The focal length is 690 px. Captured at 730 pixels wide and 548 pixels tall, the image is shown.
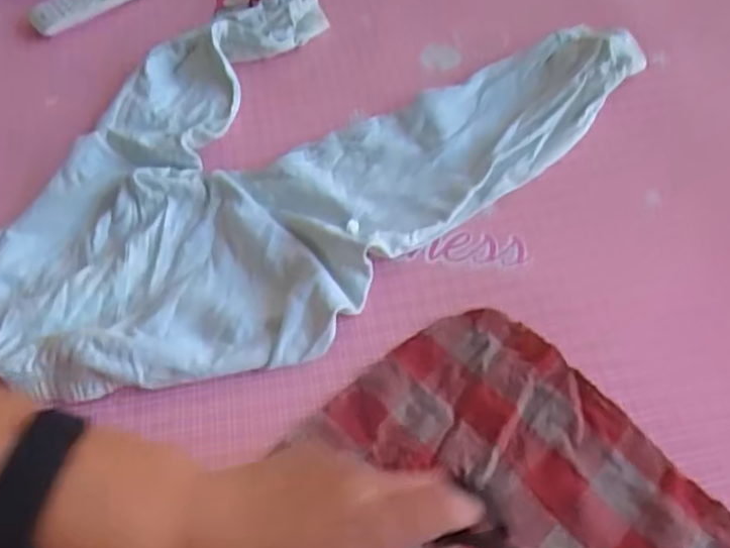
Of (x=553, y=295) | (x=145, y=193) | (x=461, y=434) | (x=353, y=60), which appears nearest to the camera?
(x=461, y=434)

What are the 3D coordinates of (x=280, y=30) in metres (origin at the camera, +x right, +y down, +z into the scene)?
(-0.084, -0.240, 0.676)

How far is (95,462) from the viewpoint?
304 mm

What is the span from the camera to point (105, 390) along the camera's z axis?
48.0 cm

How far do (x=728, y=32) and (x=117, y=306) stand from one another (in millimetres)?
747

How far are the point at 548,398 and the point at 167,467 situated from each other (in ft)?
0.854

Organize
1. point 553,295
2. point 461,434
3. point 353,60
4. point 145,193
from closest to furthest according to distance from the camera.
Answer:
1. point 461,434
2. point 553,295
3. point 145,193
4. point 353,60

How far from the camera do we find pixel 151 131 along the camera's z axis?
0.589m

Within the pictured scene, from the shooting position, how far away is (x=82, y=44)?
72.3 centimetres

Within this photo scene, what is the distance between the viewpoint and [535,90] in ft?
2.036

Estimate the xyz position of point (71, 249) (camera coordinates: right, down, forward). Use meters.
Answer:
(-0.243, -0.020, 0.571)

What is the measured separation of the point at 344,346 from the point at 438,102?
0.237 metres

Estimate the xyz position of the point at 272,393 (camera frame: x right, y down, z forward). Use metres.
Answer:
(-0.065, 0.083, 0.487)

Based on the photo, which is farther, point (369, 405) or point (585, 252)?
point (585, 252)

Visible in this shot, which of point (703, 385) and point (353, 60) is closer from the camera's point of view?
point (703, 385)

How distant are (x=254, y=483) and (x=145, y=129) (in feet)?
1.253

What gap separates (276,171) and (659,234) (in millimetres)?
310

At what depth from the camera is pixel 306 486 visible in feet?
1.003

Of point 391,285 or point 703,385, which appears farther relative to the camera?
point 391,285

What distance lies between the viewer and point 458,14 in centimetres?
95.7

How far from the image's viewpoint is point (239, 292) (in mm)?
536

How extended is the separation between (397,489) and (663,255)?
31.6 cm

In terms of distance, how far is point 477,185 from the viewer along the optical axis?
1.856 ft
